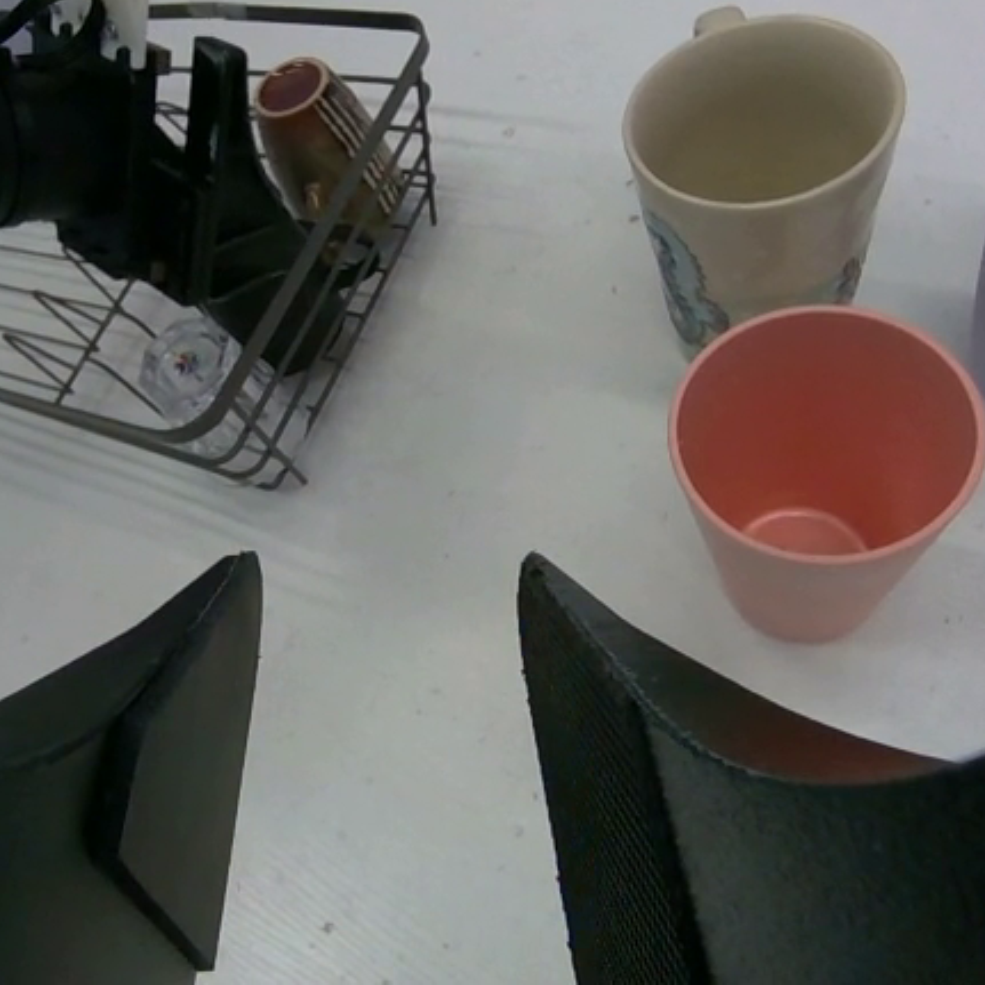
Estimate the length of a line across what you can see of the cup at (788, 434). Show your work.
Actual size ≈ 8.6 cm
Edge pixels: (698, 356), (922, 552)
Size in pixels = sqrt((922 - 698)^2 + (552 - 356)^2) = 298 px
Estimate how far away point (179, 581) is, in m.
0.47
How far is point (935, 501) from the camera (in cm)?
26.6
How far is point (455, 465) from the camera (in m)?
0.44
